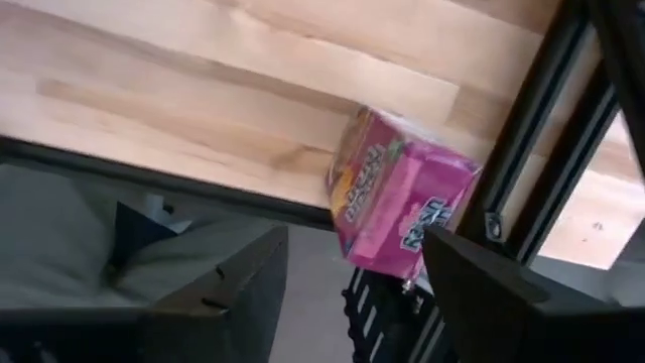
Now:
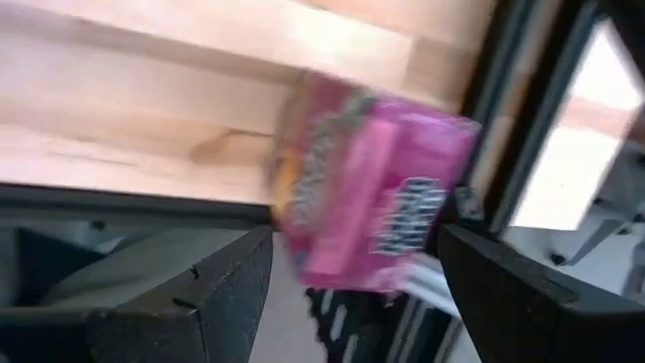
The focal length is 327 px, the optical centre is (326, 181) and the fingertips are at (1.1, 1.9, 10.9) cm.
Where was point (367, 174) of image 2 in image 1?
[400, 193]
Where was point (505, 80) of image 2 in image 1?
[539, 125]
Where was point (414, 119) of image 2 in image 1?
[437, 159]
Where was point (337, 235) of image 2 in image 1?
[374, 231]
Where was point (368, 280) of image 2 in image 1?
[396, 267]
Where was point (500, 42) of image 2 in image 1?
[535, 94]
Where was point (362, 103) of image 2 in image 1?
[402, 145]
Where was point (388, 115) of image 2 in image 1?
[419, 156]
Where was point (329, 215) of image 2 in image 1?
[369, 217]
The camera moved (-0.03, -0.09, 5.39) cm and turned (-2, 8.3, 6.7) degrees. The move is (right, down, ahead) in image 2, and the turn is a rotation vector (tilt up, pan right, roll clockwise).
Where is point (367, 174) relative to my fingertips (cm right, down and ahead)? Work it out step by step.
Same point in image 1: (400, 193)
Lens distortion: small, but the parallax is too slight for a reliable depth
Estimated depth ~ 10.0 cm
Right of the camera = (x - centre x) * depth / focal length = (367 - 326) * 10.0 / 327 = 1.3 cm
Down from the camera = (y - centre y) * depth / focal length = (174 - 181) * 10.0 / 327 = -0.2 cm
From the fingertips = (right, down, depth) - fingertips = (1.3, -0.2, 10.0) - (1.1, 1.9, 10.9) = (0.2, -2.1, -0.9) cm
Between the fingers? no
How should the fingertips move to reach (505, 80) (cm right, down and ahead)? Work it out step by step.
Same point in image 1: (539, 125)
Lens distortion: small
Without the rotation = (539, 125) rotated by (2, -8.3, -6.7) degrees = (471, 98)
Disparity in x = 471 - 505 = -34 px
Pixels from centre = 471 - 326 = 145 px
Depth = (focal length * move right - pixels from centre * move ahead) / disparity = (327 * (-0.03) - 145 * 5.39) / (-34) = (-9.81 - 781.55) / (-34) = -791.36 / (-34) = 23.3 cm
Right of the camera ~ 12.9 cm
Down from the camera ~ -7.3 cm
From the fingertips = (right, down, depth) - fingertips = (12.9, -7.3, 23.3) - (1.1, 1.9, 10.9) = (11.8, -9.2, 12.4) cm
Between the fingers? no
